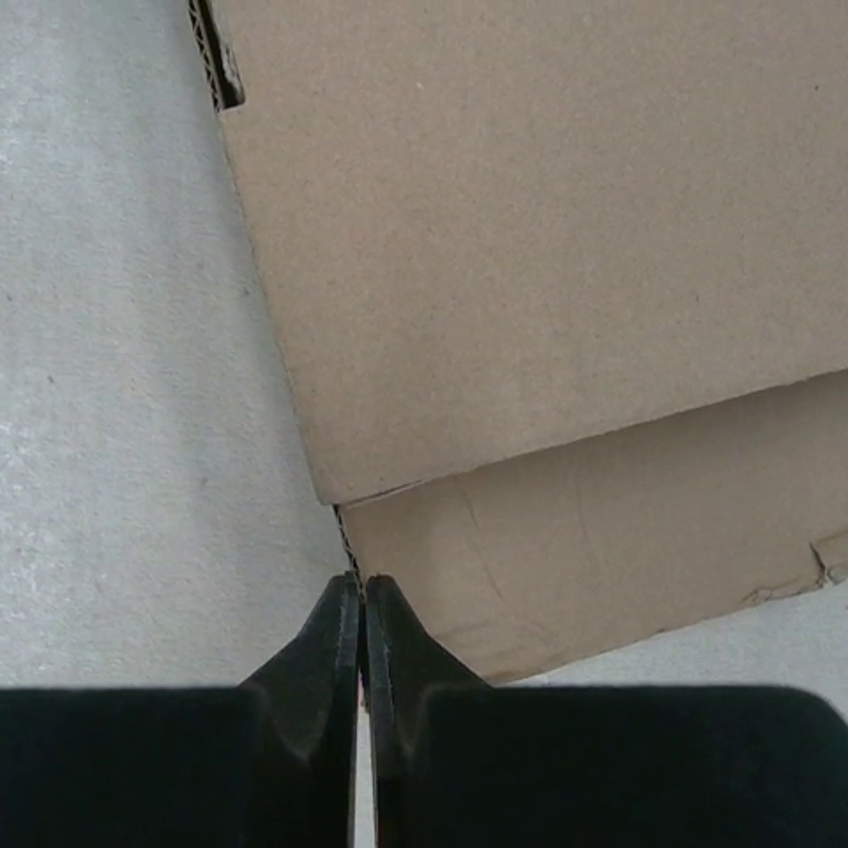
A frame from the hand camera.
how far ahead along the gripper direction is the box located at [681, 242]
0.7in
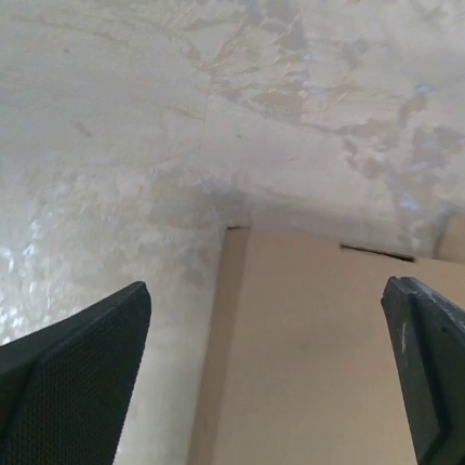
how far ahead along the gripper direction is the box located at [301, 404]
0.7in
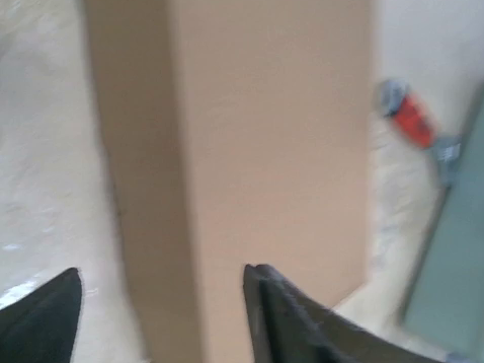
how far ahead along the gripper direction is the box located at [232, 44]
4.5in
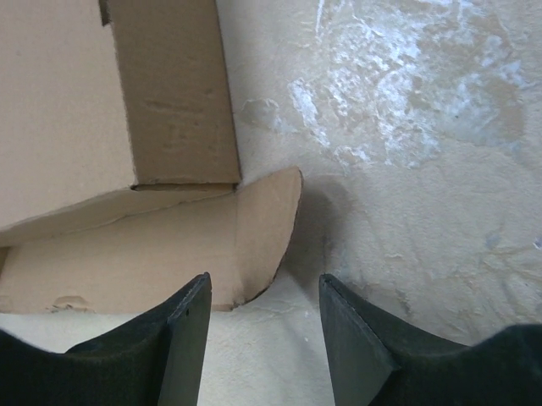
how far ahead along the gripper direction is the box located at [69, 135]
1.7in
